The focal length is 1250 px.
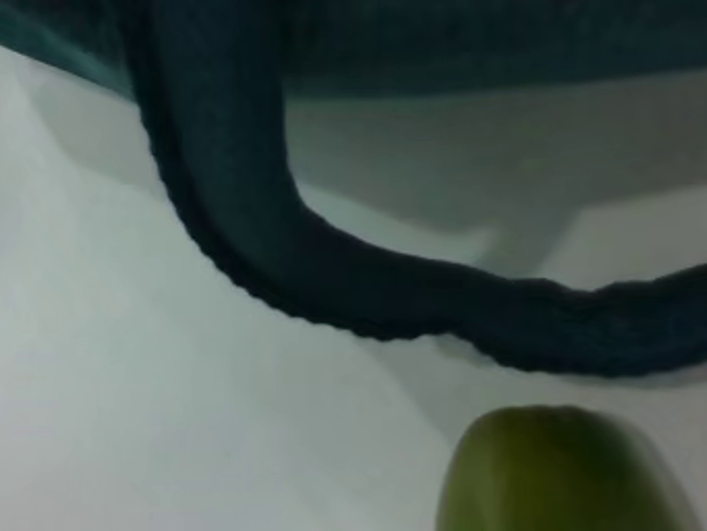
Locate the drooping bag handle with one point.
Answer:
(345,272)

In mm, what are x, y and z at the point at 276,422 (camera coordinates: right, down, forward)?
(-15, 32, 251)

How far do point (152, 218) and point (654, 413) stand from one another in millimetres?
112

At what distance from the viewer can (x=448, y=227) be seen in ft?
0.832

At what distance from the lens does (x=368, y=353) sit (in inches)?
9.92

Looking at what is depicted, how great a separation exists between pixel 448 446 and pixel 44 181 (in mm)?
109

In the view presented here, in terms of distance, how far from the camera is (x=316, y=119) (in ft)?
0.877

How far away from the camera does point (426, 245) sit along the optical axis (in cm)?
25.3

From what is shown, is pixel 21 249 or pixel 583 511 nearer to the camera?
pixel 583 511

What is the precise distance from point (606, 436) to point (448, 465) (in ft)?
0.121

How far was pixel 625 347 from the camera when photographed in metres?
0.212

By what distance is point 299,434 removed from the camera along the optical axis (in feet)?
0.818

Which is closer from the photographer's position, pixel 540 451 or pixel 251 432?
pixel 540 451

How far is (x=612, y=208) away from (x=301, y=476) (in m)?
0.081

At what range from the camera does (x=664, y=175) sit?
0.250m

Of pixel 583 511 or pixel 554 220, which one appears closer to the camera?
pixel 583 511

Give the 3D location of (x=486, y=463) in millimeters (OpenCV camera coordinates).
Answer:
(23, 34, 215)

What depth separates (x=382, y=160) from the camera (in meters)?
0.261
